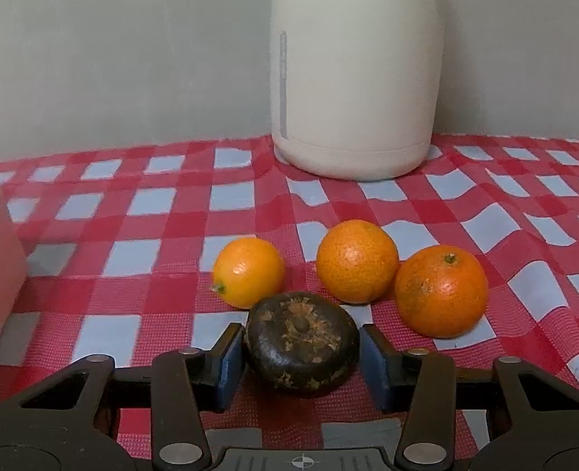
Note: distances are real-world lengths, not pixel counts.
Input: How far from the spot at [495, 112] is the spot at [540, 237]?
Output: 0.242 metres
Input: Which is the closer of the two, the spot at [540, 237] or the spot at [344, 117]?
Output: the spot at [540, 237]
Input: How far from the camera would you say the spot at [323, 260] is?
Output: 0.186 metres
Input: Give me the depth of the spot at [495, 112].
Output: 0.410 metres
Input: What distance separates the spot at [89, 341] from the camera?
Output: 0.172 metres
